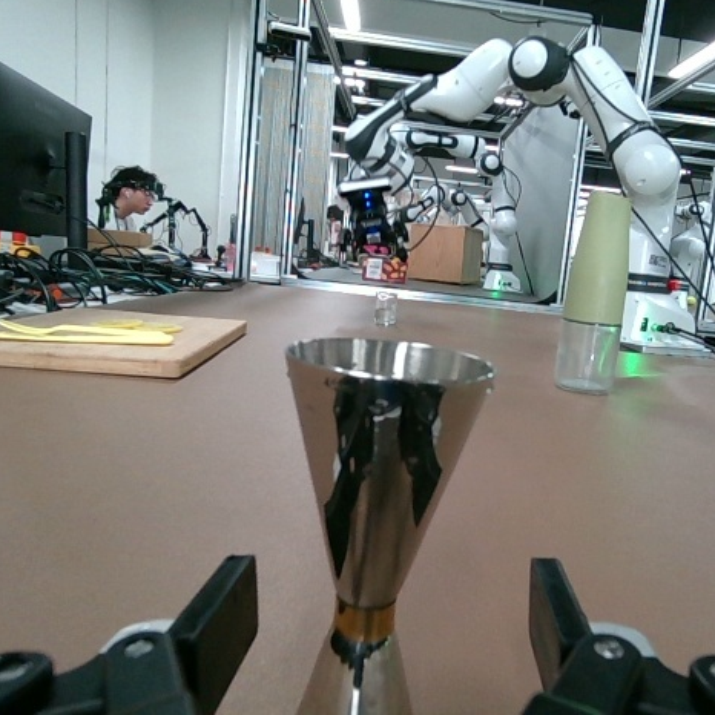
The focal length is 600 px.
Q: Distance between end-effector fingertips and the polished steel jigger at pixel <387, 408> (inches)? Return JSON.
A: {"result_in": 2.8}
